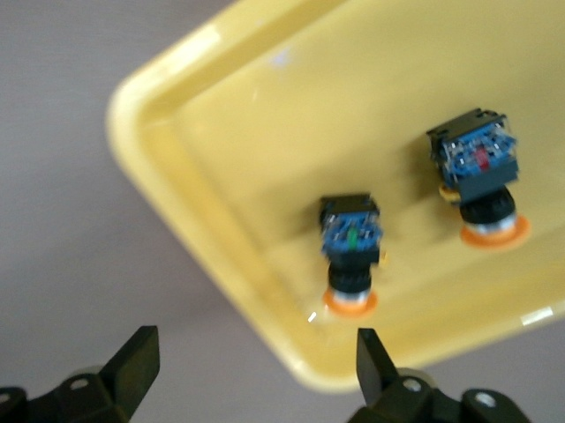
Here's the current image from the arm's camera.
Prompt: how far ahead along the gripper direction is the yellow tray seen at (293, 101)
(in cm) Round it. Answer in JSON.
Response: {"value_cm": 5}

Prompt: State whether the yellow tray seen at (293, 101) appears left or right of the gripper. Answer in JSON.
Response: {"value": "right"}

